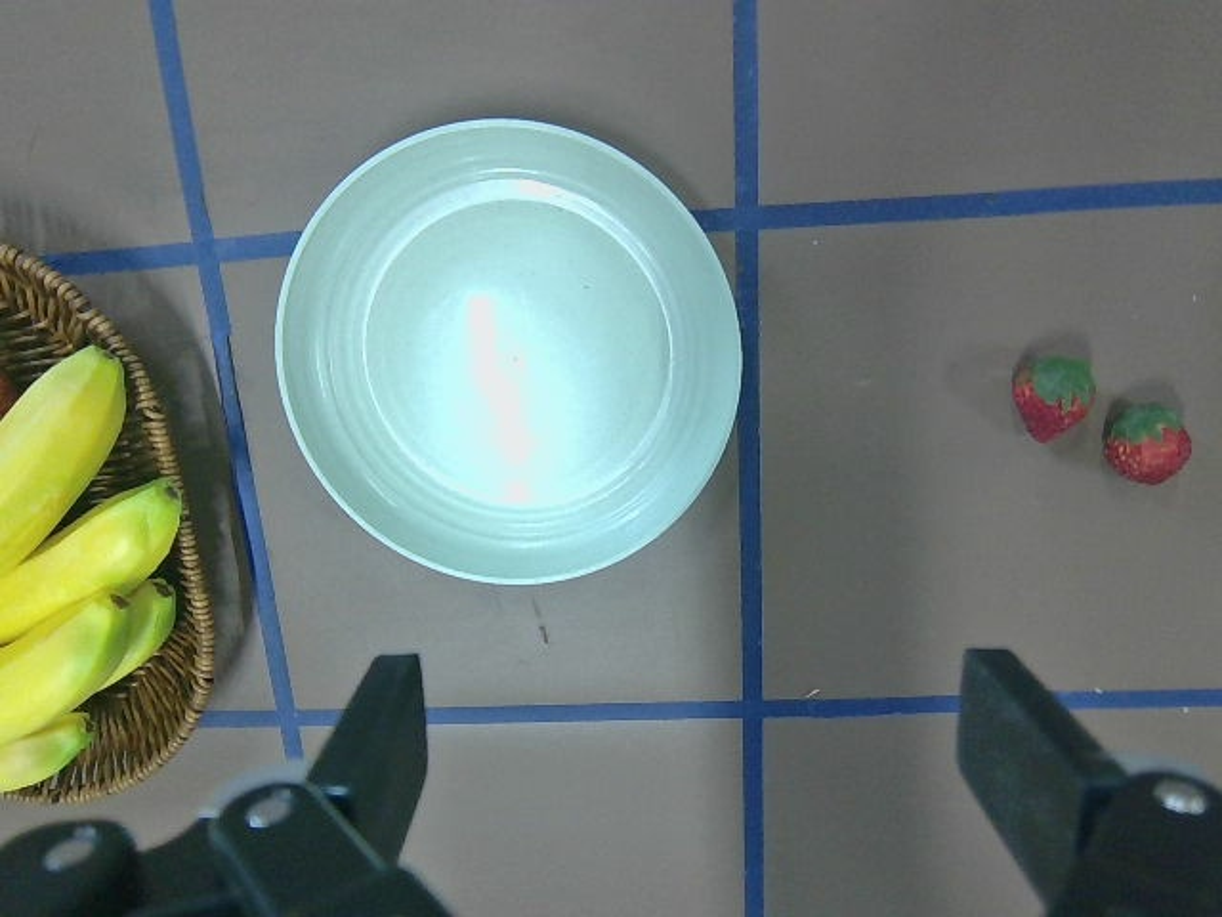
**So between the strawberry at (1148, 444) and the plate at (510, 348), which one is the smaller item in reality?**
the strawberry

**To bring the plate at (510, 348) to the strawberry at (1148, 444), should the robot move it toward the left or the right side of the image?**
right

